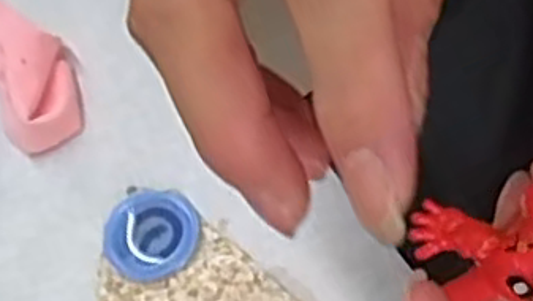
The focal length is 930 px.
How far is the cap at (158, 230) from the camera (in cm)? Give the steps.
Endpoints: (103, 234), (202, 234)
Real size ≈ 3.2 cm
Size in pixels = 202 − 103 = 99 px
Depth = focal length × real size / size in pixels = 930 × 3.2 / 99 = 30.1 cm
